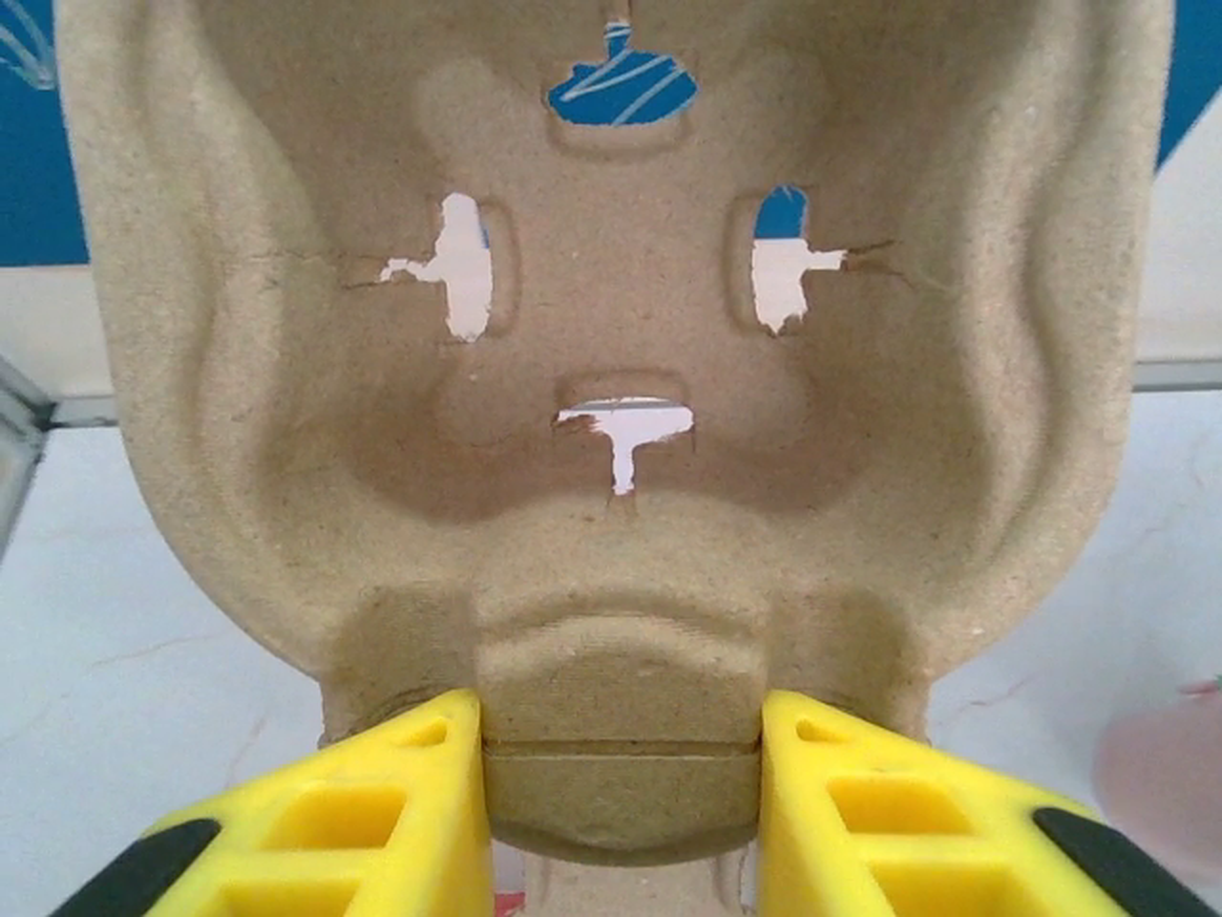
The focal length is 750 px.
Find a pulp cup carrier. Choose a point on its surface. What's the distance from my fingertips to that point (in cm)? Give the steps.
Where the fingertips would meet: pixel (624, 737), depth ≈ 9.4 cm
Pulp cup carrier: pixel (611, 287), depth ≈ 11.6 cm
Ahead = object depth − fingertip depth = 11.6 − 9.4 = 2.2 cm
Right of the fingertips ≈ -0.2 cm
Down from the fingertips ≈ -6.1 cm
Straight-line distance = √(ahead² + right² + down²) = √(2.2² + (-0.2)² + (-6.1)²) = 6.5 cm
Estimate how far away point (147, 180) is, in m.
0.075
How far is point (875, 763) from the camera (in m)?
0.072
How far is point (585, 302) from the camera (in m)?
0.116
